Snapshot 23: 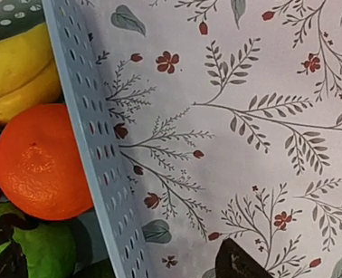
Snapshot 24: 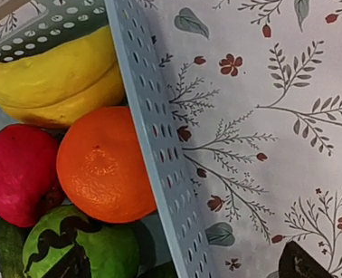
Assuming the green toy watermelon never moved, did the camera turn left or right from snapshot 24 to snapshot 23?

right

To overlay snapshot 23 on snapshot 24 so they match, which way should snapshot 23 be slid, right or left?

right

